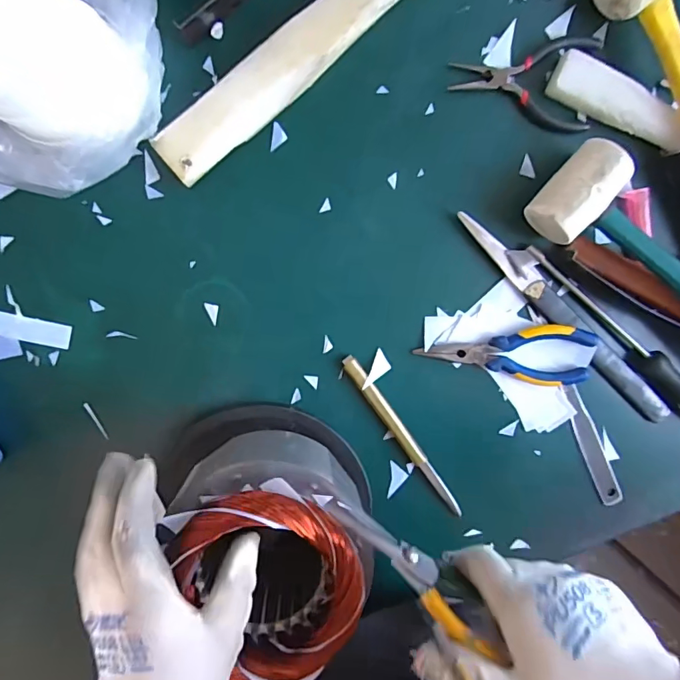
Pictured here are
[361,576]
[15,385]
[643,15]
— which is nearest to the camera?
[361,576]

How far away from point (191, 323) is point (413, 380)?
0.668 ft

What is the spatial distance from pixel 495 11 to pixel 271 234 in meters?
0.261

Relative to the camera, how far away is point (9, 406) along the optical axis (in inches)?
17.08

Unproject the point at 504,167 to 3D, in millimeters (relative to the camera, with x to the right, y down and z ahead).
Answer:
(141, -148, 417)

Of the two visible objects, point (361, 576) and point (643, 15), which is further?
point (643, 15)

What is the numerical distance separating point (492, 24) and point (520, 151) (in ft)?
0.343

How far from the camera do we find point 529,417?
0.448m

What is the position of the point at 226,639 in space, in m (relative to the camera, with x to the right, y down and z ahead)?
(-0.065, 0.171, 0.278)

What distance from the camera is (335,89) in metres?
0.401

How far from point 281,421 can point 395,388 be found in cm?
10.6

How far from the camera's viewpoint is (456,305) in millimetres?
433

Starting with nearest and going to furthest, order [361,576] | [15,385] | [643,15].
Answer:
[361,576] → [643,15] → [15,385]

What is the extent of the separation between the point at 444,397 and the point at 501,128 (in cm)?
23.8

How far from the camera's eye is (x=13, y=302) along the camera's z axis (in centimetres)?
41.1

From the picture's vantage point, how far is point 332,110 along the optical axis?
0.404 metres

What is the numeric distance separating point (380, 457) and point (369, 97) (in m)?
0.314

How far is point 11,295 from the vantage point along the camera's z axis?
0.410m

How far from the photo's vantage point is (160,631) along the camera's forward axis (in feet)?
0.849

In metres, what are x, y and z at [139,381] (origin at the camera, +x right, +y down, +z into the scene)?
(-0.176, 0.036, 0.426)

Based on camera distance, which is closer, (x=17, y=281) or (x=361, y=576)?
(x=361, y=576)

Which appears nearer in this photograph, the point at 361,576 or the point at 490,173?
the point at 361,576

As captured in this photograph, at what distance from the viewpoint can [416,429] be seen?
1.464 feet
